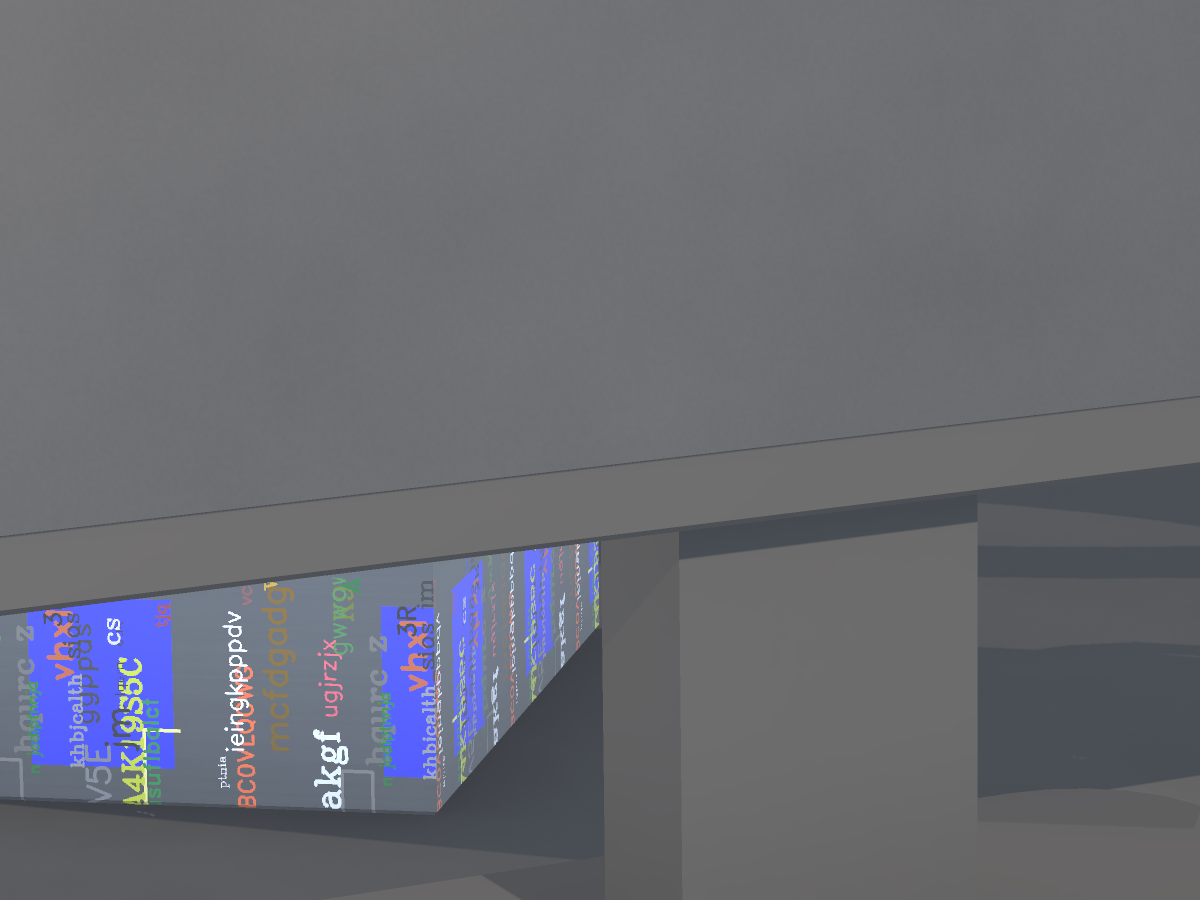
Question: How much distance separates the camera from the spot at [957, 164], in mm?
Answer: 879 mm.

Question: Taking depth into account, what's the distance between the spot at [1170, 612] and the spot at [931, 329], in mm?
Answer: 332 mm.

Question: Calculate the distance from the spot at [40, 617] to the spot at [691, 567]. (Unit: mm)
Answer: 205 mm.

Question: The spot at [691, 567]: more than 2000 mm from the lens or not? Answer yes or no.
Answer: No.

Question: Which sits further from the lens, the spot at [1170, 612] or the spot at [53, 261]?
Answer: The spot at [1170, 612].

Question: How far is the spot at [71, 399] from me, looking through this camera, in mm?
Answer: 812 mm.

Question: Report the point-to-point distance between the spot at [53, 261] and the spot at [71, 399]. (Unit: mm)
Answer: 20 mm.

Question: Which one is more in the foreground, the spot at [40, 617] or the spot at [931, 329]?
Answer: The spot at [931, 329].

